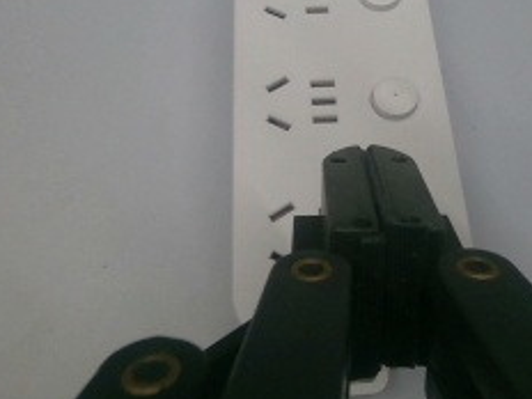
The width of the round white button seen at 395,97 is 1.4 cm.
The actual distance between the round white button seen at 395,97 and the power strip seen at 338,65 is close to 2.1 cm.
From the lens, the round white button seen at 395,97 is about 15.4 cm away.
